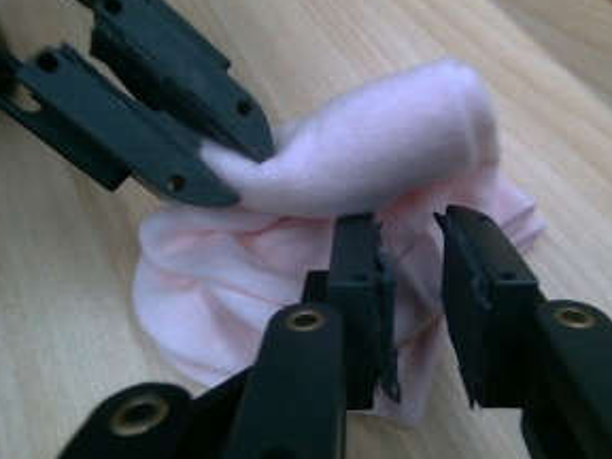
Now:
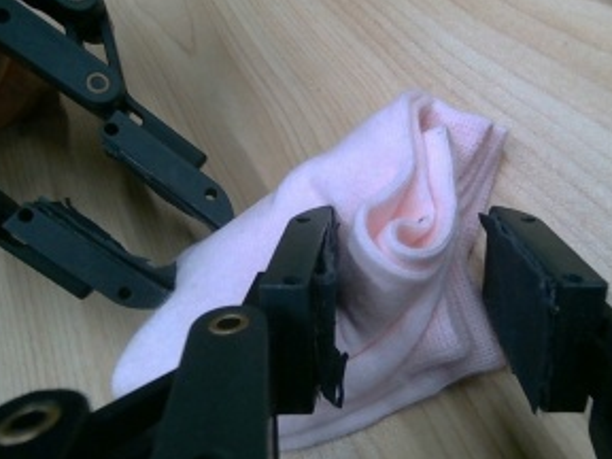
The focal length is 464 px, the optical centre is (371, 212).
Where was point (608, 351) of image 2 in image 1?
on the gripper
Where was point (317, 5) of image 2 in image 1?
[294, 3]
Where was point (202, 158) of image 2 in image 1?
moved
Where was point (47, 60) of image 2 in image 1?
moved
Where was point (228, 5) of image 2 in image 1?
out of view
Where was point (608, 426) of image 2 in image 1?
on the gripper
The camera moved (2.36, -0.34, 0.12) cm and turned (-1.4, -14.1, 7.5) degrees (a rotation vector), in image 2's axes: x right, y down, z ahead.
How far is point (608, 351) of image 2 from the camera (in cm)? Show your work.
In image 1: it moves with the camera, so can't triangulate
Depth: about 6.2 cm
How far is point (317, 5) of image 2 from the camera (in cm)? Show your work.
In image 1: (294, 3)
Lens distortion: small
Without the rotation = (294, 3) rotated by (1.4, 14.1, -7.5) degrees = (381, -3)
Disparity in x = 381 - 317 = 64 px
Pixels from centre = 381 - 371 = 10 px
Depth = (focal length * move right - pixels from centre * move ahead) / disparity = (464 * 2.36 - 10 * 0.12) / 64 = (1095.04 - 1.2) / 64 = 1093.84 / 64 = 17.1 cm
